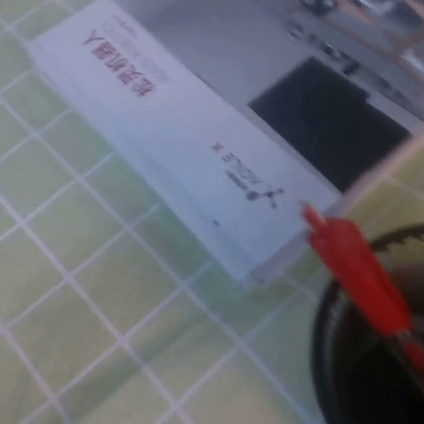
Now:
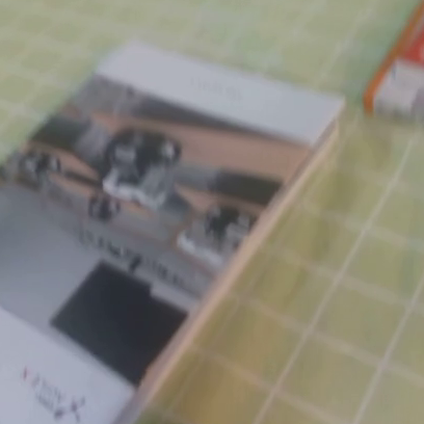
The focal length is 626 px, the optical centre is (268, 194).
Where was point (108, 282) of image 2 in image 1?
[318, 80]
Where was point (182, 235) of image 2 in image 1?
[410, 51]
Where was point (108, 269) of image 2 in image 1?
[319, 68]
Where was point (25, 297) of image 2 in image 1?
[222, 74]
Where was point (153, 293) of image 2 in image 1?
[369, 104]
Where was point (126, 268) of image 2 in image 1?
[339, 71]
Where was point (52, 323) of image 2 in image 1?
[252, 107]
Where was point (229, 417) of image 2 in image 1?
out of view
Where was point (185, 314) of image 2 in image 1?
[405, 134]
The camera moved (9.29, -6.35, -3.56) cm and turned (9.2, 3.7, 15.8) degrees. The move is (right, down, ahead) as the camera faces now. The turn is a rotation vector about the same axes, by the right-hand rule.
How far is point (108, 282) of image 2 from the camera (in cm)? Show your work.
Same point in image 1: (318, 80)
Lens distortion: small
Corrected for the turn = (318, 80) rotated by (-9.2, -3.7, -15.8) degrees = (259, 177)
Disparity in x = 259 − 108 = 151 px
Pixels from centre = 259 − 268 = -9 px
Depth = (focal length × move right − pixels from centre × move ahead) / disparity = (626 × 9.29 − (-9) × (-3.56)) / 151 = (5815.54 − 32.04) / 151 = 5783.5 / 151 = 38.3 cm
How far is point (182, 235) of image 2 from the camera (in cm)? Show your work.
Same point in image 1: (410, 51)
Lens distortion: small
Corrected for the turn = (410, 51) rotated by (-9.2, -3.7, -15.8) degrees = (336, 127)
Disparity in x = 336 − 182 = 154 px
Pixels from centre = 336 − 268 = 68 px
Depth = (focal length × move right − pixels from centre × move ahead) / disparity = (626 × 9.29 − 68 × (-3.56)) / 154 = (5815.54 − (-242.08)) / 154 = 6057.62 / 154 = 39.3 cm
